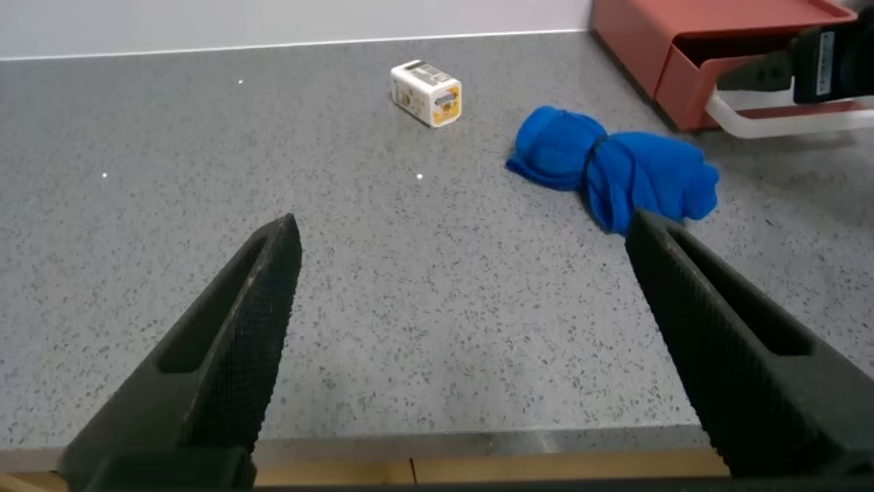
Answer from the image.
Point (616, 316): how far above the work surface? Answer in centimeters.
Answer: 0.0
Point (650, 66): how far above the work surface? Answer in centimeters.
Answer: 3.6
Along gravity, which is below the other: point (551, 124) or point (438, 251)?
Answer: point (438, 251)
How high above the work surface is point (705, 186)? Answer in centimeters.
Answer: 4.3
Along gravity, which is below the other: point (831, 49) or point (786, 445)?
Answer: point (831, 49)
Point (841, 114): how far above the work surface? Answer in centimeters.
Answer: 4.7
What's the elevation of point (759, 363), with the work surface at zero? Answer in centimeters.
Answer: 18.9
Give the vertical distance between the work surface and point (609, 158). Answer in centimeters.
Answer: 4.5
